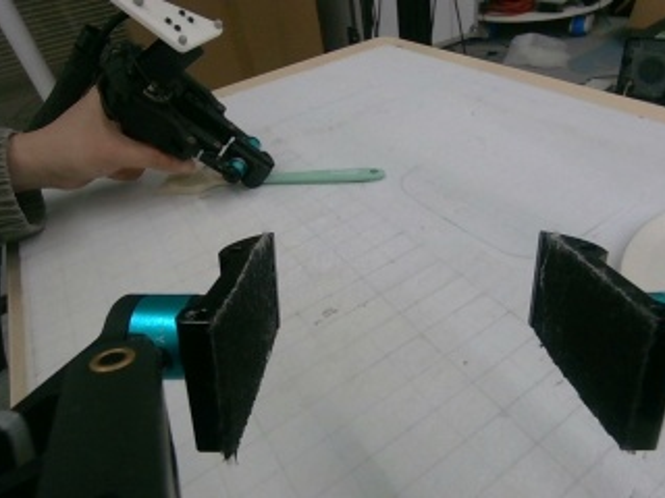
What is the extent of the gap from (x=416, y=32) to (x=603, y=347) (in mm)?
1494

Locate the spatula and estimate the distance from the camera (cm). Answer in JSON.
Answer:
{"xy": [323, 175], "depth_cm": 38.7}

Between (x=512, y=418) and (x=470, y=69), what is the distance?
0.460 meters

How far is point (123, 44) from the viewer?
0.338m

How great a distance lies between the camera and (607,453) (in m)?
0.179

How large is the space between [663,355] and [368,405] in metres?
0.167

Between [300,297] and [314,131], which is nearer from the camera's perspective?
[300,297]

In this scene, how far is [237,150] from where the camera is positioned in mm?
380

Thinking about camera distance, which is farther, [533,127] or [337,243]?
[533,127]

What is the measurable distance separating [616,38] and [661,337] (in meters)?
2.909

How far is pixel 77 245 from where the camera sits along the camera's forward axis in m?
0.373

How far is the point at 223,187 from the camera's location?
0.406 meters

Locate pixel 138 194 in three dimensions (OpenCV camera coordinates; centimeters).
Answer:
(-17.8, -5.1, 42.5)

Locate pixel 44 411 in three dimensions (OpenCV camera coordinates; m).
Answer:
(-0.042, 0.024, 0.068)

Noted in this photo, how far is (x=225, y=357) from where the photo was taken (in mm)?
73

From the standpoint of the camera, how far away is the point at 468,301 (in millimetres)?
255

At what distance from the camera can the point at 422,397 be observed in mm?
215

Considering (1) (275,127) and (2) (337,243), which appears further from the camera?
(1) (275,127)
